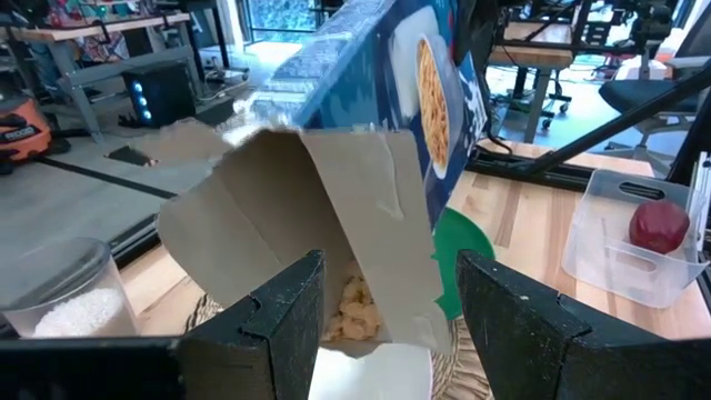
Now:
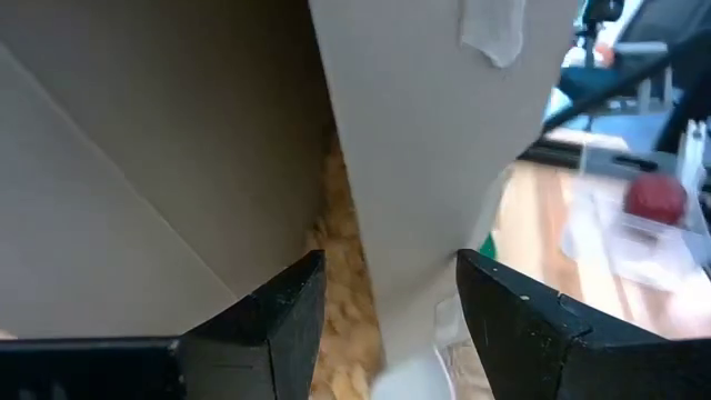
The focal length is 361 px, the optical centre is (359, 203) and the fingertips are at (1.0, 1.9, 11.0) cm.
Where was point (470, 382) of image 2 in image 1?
[466, 371]
